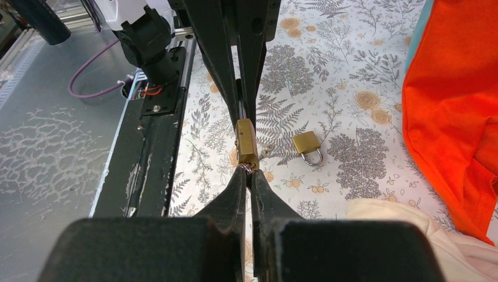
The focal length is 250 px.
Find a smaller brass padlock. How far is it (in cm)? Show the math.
Location: (306, 144)
Endpoints: (299, 153), (319, 143)
Span in pixels = √((319 - 299)² + (153 - 143)²) = 22 px
Physical span ≈ 3.5 cm
Distance from the camera = focal length × physical span / span in pixels = 250 × 3.5 / 22 = 39.8 cm
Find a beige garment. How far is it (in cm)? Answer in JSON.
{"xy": [471, 269], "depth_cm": 22.4}
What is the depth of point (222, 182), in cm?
40.1
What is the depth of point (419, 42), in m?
0.31
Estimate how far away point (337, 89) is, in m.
0.46
